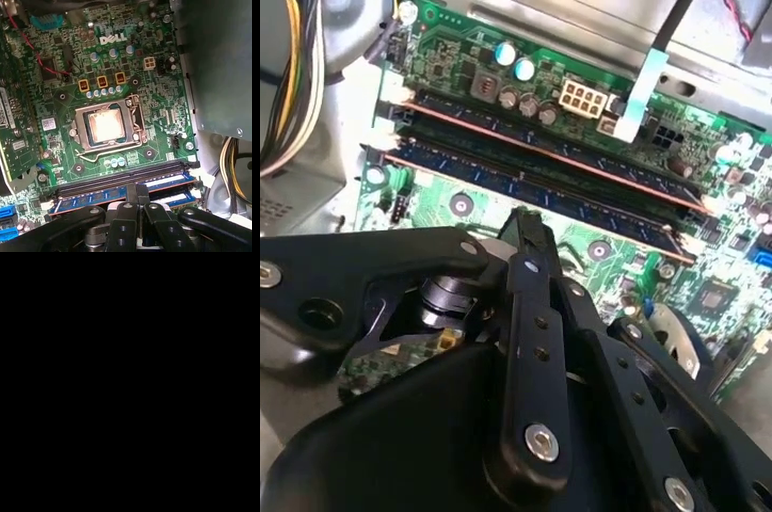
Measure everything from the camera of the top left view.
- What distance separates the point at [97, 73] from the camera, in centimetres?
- approximately 20.9 centimetres
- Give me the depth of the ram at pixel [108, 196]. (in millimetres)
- approximately 190 millimetres
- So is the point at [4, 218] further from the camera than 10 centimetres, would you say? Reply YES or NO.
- YES
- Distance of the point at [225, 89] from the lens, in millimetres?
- approximately 163 millimetres
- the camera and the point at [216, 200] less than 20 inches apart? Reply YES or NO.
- YES
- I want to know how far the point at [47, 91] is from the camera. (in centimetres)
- approximately 20.6 centimetres
